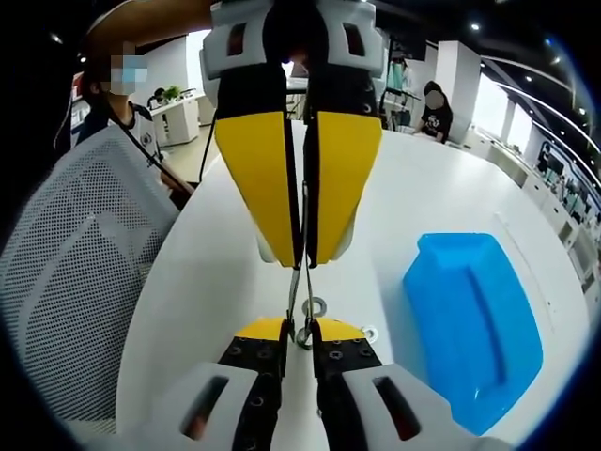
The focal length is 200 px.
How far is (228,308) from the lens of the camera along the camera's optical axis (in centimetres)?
14.5

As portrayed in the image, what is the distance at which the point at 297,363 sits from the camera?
4.64 inches

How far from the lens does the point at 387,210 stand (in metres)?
0.25

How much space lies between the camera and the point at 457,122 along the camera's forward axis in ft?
4.54

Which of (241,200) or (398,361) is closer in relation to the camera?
(398,361)

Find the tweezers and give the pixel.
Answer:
[295, 285]

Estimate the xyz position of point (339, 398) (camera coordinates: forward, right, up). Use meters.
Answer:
(0.044, 0.011, -0.052)

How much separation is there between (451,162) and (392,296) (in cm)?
53.3

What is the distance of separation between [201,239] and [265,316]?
0.373 feet

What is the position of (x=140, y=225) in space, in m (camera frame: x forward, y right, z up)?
(0.178, -0.192, 0.006)

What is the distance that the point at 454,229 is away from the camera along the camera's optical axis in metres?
0.23

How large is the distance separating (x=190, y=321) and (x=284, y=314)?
0.261ft

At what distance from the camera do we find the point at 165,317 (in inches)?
5.11

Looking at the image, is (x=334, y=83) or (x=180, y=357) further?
(x=180, y=357)

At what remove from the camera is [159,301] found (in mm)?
139

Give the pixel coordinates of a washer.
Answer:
[317,306]

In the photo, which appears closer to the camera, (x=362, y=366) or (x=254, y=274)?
(x=362, y=366)

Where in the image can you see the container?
(474, 318)

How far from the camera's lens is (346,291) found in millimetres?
163

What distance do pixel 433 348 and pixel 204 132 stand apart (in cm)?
395.1
